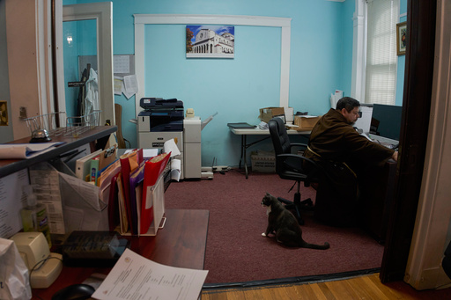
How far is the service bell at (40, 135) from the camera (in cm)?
120.0
